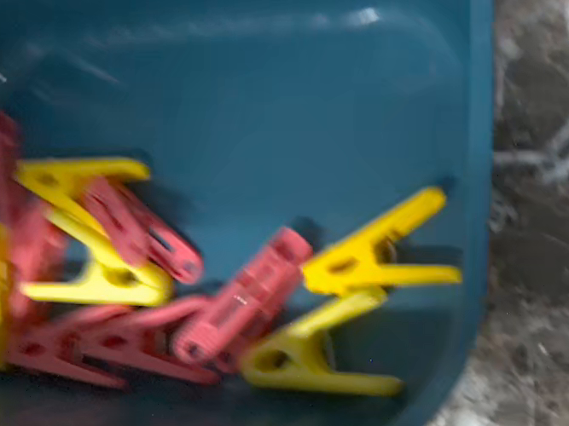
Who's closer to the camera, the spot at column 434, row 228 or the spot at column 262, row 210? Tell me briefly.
Going with the spot at column 434, row 228.
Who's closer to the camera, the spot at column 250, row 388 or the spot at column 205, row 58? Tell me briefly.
Going with the spot at column 250, row 388.
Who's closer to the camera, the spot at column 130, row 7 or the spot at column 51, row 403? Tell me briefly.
Going with the spot at column 51, row 403.
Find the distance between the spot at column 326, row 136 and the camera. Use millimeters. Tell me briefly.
224 mm.
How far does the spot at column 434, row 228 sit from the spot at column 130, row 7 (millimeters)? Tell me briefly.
The distance is about 151 mm.
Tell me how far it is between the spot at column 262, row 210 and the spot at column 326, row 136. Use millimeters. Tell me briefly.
Around 36 mm.
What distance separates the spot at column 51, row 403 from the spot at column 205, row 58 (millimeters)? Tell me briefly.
Best guess: 136 mm.
